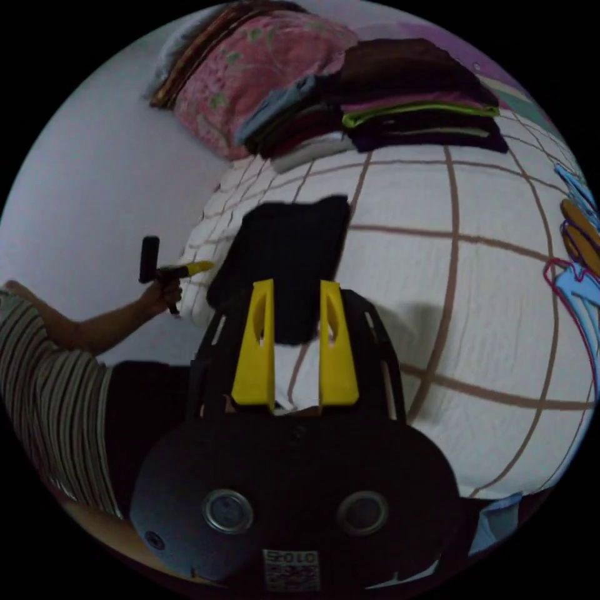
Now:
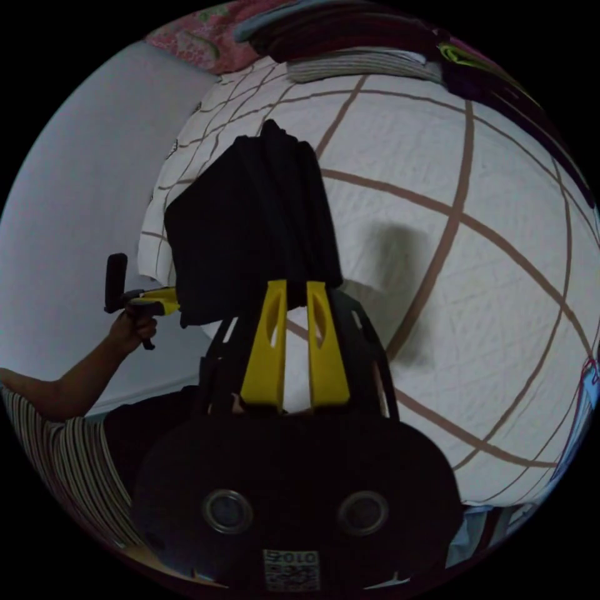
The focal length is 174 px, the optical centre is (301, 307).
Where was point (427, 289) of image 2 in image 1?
[334, 269]
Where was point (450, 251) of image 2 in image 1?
[344, 245]
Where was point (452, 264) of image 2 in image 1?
[346, 251]
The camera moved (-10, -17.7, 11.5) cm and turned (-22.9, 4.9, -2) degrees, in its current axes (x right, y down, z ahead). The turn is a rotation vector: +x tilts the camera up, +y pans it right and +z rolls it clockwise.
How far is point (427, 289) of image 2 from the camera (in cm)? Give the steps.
In image 1: (334, 269)
Lens distortion: too large to triangulate
Estimated depth ≈ 16.6 cm
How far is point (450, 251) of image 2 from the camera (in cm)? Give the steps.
In image 1: (344, 245)
Lens distortion: too large to triangulate
Estimated depth ≈ 14.6 cm
